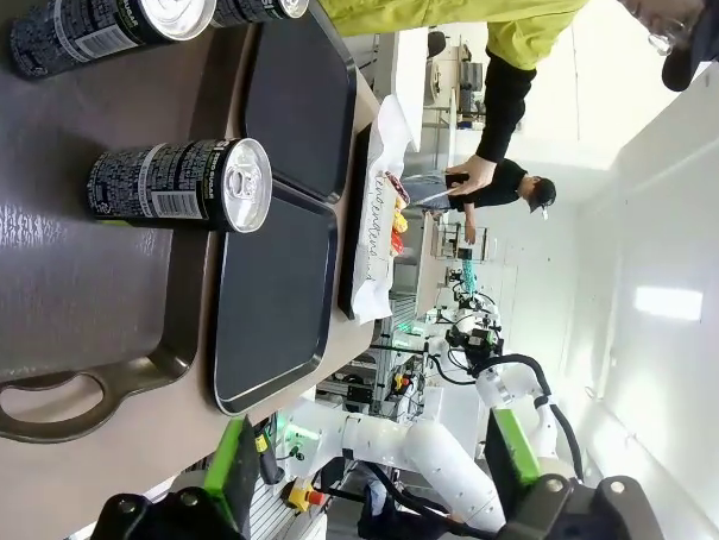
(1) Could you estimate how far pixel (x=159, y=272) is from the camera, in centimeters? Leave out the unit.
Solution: 32
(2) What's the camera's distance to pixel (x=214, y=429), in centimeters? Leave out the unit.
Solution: 42
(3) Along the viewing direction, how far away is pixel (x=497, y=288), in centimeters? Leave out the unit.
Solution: 479
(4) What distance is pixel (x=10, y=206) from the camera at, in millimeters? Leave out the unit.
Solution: 183
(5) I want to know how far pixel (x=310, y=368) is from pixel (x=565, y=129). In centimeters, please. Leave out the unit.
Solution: 443
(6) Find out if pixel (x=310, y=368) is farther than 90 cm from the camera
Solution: no
